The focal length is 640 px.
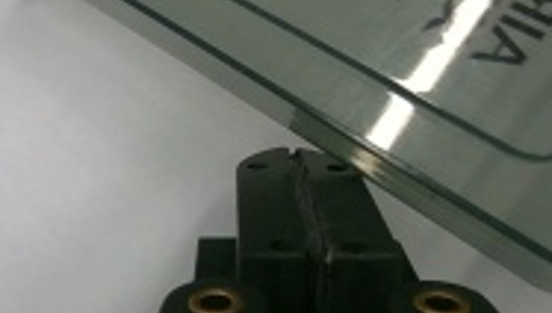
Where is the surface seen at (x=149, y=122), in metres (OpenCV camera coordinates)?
(-0.025, -0.006, 0.124)

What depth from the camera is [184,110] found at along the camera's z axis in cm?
12.4

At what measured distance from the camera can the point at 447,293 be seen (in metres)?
0.077

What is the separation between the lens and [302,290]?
0.081 metres

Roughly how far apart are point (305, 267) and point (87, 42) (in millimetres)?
80

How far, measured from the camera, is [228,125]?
0.393 feet

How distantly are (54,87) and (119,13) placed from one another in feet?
0.067

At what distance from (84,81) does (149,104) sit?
0.016 metres

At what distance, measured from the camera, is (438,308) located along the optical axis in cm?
7.6

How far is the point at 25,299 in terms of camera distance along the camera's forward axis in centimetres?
11.2

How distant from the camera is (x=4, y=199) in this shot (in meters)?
0.122

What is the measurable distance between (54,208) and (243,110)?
0.040 metres

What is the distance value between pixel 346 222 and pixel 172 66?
6.0 cm

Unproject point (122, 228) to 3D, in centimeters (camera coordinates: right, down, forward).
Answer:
(-2.8, 1.3, 11.5)

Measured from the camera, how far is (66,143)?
0.412 feet

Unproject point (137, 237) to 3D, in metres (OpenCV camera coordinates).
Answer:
(-0.025, 0.015, 0.114)

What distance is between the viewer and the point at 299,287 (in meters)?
0.080
